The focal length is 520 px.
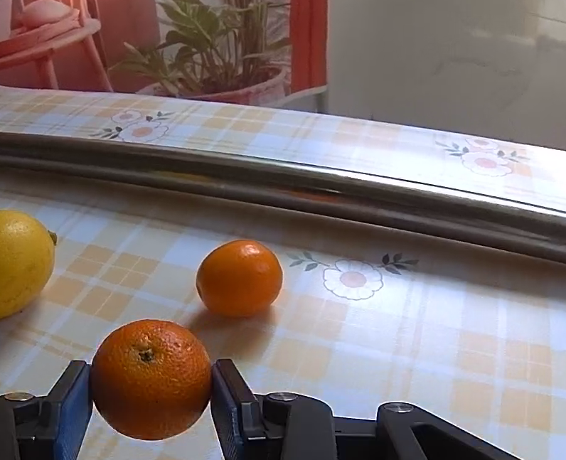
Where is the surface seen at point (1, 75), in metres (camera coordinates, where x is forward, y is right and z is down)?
(0.831, -0.491, -0.288)

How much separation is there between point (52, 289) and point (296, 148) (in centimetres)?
20.1

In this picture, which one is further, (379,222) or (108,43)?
(108,43)

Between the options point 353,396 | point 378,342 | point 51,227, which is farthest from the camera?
point 51,227

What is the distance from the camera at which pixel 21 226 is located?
237mm

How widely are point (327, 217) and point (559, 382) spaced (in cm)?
16.2

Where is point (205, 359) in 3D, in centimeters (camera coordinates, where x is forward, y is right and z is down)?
(14.0, -2.0, 3.5)

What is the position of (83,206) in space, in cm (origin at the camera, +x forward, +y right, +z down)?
(33.0, -13.0, -1.6)

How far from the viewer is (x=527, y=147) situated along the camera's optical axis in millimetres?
397

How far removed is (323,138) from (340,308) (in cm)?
17.9

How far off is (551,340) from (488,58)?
1.189 m

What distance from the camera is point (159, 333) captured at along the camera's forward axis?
0.452 feet

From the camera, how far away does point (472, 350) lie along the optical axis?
234 mm

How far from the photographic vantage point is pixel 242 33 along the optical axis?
3.400 ft

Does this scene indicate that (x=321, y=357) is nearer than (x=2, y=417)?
No

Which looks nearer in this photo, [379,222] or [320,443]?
[320,443]

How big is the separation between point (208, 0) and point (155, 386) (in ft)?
3.208

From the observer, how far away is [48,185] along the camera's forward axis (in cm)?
35.2

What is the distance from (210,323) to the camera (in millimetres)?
250

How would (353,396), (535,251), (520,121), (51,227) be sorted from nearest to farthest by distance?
1. (353,396)
2. (535,251)
3. (51,227)
4. (520,121)

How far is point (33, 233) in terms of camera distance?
24.1cm

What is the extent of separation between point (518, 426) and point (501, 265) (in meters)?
0.102

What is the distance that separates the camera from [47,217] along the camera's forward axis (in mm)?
321
